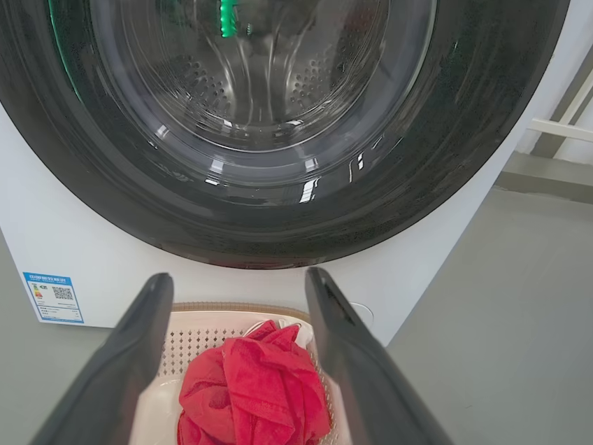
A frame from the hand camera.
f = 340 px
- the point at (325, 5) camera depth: 0.285 metres
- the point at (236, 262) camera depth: 0.385 metres
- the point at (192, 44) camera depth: 0.293 metres
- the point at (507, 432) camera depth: 0.535 metres
